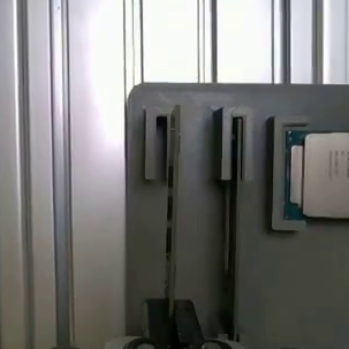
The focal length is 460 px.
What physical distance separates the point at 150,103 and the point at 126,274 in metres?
0.092

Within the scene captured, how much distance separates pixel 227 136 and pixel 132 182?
2.22 inches

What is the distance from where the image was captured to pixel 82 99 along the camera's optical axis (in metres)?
0.239

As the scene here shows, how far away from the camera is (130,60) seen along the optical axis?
0.243m

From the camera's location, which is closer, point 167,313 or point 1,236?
point 167,313

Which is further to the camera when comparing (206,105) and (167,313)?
(206,105)

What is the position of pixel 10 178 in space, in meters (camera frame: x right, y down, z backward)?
(-0.088, 0.002, -0.237)

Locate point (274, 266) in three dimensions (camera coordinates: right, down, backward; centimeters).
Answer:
(5.2, 4.9, -24.4)

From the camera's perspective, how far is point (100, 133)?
240 mm

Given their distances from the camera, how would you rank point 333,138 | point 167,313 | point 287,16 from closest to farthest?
1. point 167,313
2. point 333,138
3. point 287,16

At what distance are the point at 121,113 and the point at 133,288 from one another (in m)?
0.094

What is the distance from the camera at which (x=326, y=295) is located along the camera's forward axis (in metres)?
0.247

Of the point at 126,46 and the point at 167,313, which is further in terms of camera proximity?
the point at 126,46

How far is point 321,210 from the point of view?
0.761 feet

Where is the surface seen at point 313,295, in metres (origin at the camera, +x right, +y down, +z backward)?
(0.073, 0.064, -0.247)

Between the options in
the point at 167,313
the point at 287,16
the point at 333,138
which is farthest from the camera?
the point at 287,16

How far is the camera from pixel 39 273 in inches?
9.39

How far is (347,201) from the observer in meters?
0.233

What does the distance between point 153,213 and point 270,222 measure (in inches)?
2.41

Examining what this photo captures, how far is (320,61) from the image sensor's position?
25.3 cm

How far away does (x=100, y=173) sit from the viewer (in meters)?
0.240

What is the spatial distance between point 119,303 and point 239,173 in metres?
0.095

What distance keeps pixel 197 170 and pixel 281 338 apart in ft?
0.327
